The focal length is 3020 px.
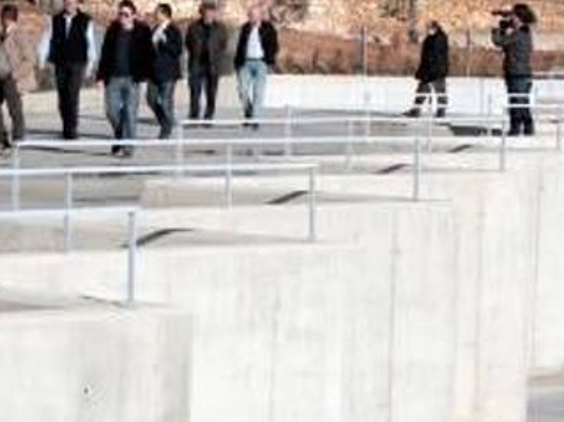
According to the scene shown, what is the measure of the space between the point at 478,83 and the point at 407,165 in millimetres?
30388

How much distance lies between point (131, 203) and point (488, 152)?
5.84 m

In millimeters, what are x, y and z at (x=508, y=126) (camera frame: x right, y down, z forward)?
(2237, -840, 29978)

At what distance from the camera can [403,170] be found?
2366cm

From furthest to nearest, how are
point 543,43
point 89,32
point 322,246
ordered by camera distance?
point 543,43, point 89,32, point 322,246

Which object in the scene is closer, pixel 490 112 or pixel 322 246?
pixel 322 246

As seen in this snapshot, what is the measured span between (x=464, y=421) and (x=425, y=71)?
1505cm

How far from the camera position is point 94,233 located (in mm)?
15754

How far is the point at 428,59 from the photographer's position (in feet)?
129

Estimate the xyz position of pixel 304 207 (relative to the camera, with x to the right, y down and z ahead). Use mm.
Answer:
(140, -22, 18452)

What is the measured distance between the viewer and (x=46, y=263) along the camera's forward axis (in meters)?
14.4

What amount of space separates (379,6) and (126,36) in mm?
47986

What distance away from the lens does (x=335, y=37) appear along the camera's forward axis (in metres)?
67.8

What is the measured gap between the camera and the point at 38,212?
13779 mm

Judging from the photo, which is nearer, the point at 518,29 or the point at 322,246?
the point at 322,246

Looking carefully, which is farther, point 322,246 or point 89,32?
point 89,32

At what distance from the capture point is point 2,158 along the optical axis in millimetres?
30315

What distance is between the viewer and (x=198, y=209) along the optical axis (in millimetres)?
18339

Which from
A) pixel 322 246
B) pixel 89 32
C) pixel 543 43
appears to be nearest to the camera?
pixel 322 246

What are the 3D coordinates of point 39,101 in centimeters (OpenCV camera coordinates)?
(-326, -148, 4065)

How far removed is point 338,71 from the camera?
198 ft

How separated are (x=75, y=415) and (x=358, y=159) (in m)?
12.1

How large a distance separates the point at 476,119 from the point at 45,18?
2727 cm
